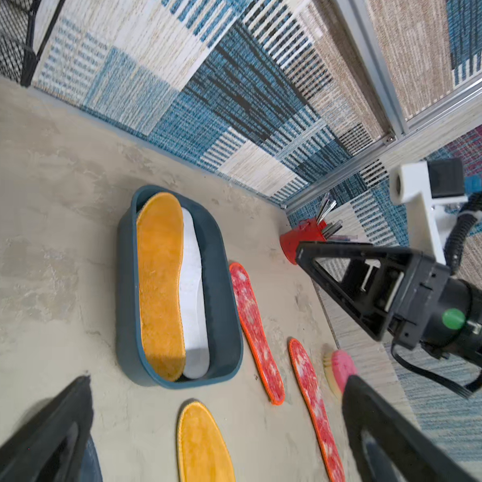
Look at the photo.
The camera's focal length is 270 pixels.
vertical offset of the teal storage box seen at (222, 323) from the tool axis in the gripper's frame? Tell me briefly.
Move 7.7 in down.

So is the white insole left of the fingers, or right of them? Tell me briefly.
Left, that's it.

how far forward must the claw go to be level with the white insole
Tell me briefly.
Roughly 11.2 in ahead of the tips.

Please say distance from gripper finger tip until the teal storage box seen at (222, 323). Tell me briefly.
It's 11.8 in.

